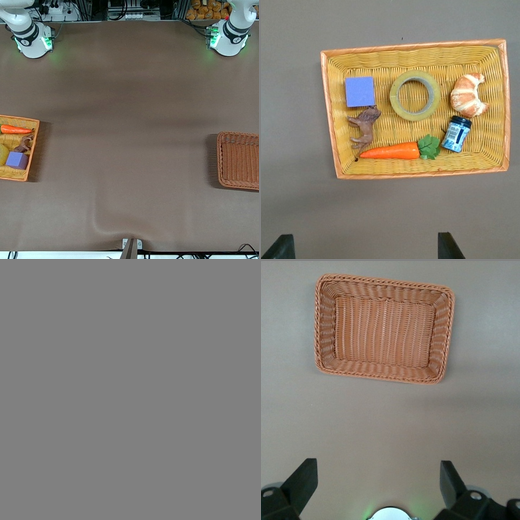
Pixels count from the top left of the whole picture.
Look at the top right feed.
Prompt: What gripper opening do I need for the purple cube seen at [359, 91]? Roughly is fine.
Response: About 58 mm

